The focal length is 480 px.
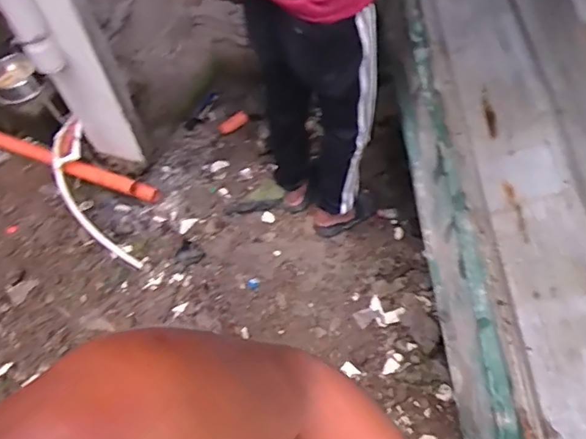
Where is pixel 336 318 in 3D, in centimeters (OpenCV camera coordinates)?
(13.7, 30.7, 150.4)

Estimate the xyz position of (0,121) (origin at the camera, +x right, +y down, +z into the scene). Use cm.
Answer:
(-118.1, -39.4, 194.0)

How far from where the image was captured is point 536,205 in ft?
4.08

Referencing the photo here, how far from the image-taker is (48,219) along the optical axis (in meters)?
1.82

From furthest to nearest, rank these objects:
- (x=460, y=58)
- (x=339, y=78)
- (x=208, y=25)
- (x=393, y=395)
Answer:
(x=208, y=25), (x=460, y=58), (x=393, y=395), (x=339, y=78)

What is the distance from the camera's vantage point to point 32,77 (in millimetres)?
1840

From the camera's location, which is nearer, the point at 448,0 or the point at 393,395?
the point at 393,395

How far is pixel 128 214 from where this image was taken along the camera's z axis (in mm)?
1834

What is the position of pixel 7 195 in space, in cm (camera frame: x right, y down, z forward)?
(-110.9, -9.1, 186.2)

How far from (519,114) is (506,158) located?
133mm

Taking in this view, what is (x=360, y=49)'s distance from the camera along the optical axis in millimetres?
1030

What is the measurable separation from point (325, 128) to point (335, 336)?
63.2 cm

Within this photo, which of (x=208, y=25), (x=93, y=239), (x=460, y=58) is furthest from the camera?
(x=208, y=25)

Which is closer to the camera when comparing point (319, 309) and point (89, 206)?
point (319, 309)

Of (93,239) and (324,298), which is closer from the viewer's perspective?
(324,298)

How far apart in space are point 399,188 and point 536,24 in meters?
0.61

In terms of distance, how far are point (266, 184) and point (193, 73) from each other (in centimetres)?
71.9

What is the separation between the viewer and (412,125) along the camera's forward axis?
1.21 m

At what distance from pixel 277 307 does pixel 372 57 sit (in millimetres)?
833

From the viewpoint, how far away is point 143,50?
70.07 inches

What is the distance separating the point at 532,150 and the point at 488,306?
66.8 centimetres

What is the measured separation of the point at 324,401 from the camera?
17.29 inches

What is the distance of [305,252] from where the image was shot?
159.4 cm
